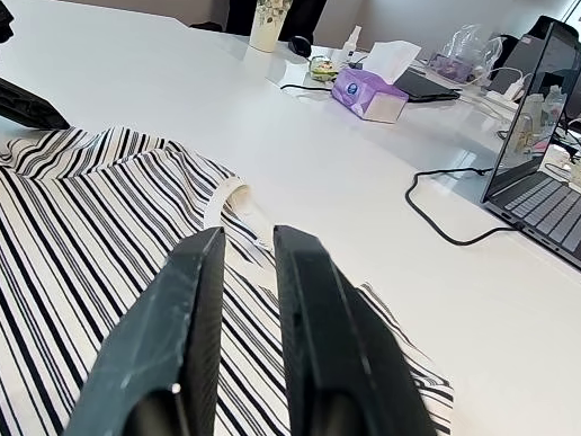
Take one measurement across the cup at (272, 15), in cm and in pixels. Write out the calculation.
Real span: about 7.4 cm
Endpoints: (256, 9), (284, 20)
Span in the image = sqrt((284 - 256)^2 + (20 - 9)^2) = 30 px
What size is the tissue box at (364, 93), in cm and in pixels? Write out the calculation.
Real span: about 15.1 cm
Endpoints: (337, 76), (398, 115)
Span in the image = sqrt((398 - 337)^2 + (115 - 76)^2) = 72 px
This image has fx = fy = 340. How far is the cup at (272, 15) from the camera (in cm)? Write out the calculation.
Depth = focal length * real span / span in the image = 340 * 7.4 / 30 = 83.9 cm
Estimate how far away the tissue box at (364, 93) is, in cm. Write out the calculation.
Depth = focal length * real span / span in the image = 340 * 15.1 / 72 = 71.3 cm
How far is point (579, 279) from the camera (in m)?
0.427
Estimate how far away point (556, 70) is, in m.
0.498
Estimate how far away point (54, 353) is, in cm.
19.1
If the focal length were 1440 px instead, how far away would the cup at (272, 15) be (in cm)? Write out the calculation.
Depth = focal length * real span / span in the image = 1440 * 7.4 / 30 = 355.2 cm
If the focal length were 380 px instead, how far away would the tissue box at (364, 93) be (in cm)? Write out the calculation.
Depth = focal length * real span / span in the image = 380 * 15.1 / 72 = 79.7 cm
